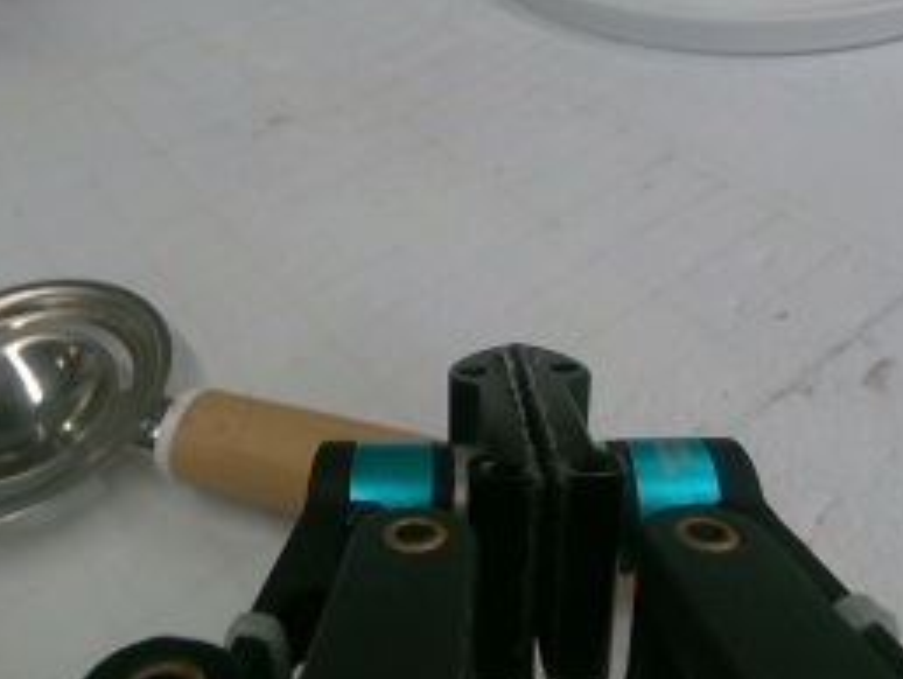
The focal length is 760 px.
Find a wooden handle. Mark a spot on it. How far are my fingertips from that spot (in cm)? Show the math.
Where the fingertips would meet: at (493, 428), depth ~ 11.2 cm
Wooden handle: at (246, 442), depth ~ 14.7 cm
Ahead = object depth - fingertip depth = 14.7 - 11.2 = 3.5 cm
Right of the fingertips ~ -4.5 cm
Down from the fingertips ~ 0.5 cm
Straight-line distance = sqrt(ahead**2 + right**2 + down**2) = sqrt(3.5**2 + (-4.5)**2 + 0.5**2) = 5.7 cm
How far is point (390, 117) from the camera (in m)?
0.256
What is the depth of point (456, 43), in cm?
28.8
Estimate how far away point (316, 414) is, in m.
0.151
